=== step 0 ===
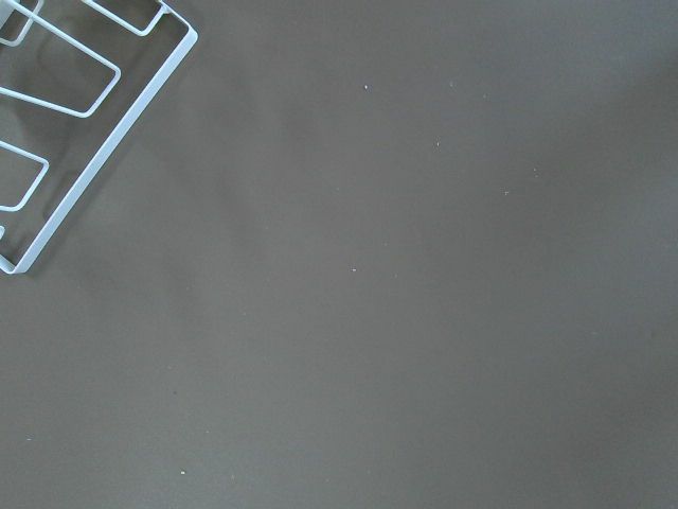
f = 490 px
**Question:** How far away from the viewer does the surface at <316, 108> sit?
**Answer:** 0.356 m.

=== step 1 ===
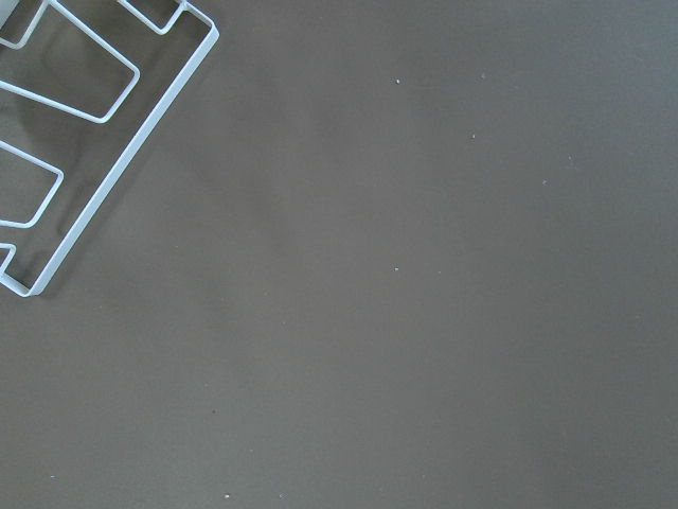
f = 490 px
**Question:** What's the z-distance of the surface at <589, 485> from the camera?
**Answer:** 0.356 m.

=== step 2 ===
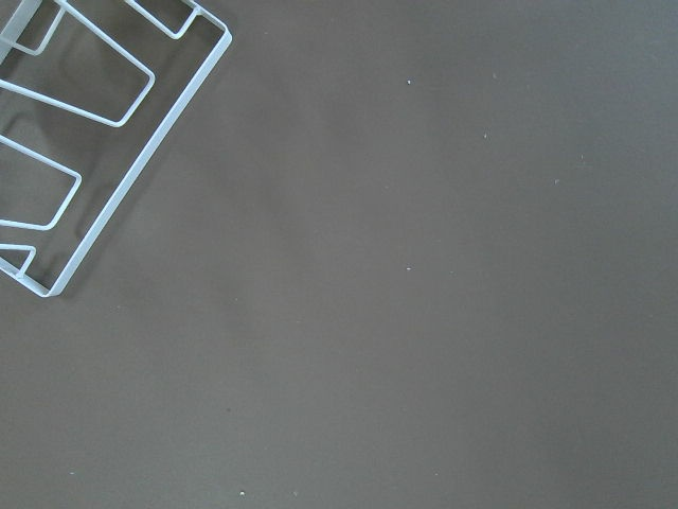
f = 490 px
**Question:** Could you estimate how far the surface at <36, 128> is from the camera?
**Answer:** 0.349 m.

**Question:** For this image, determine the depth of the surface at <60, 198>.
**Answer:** 0.350 m.

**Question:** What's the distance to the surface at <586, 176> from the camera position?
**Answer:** 0.350 m.

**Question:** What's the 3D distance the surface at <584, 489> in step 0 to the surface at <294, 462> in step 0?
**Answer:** 0.214 m.

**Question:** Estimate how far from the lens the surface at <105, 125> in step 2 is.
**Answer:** 0.349 m.

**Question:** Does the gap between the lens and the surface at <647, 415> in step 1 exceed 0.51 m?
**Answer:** No.

